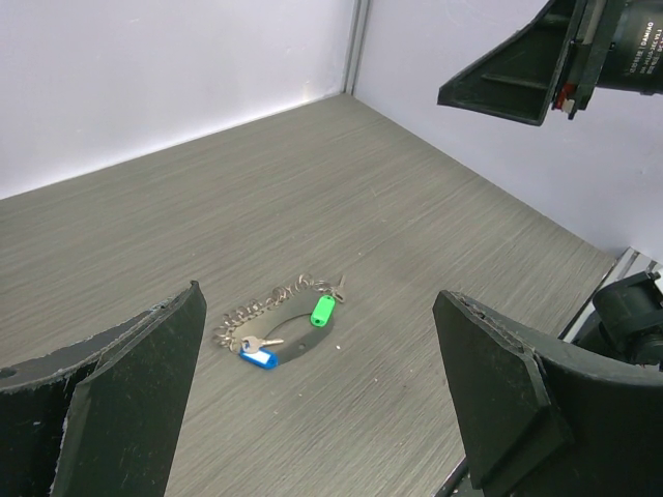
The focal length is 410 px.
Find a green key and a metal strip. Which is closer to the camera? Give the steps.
Green key: pixel (321, 315), depth: about 54.0 cm
Metal strip: pixel (359, 20), depth: about 91.2 cm
Compare the depths: 54.0 < 91.2
Closer: green key
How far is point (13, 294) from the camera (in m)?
0.506
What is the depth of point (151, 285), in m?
0.543
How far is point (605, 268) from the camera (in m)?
0.694
